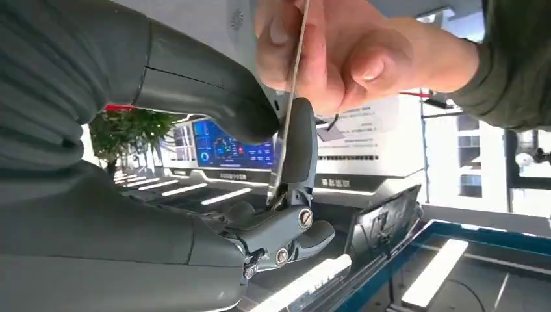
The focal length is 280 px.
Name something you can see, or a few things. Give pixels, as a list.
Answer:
- card (297,60)

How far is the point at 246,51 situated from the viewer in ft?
4.20
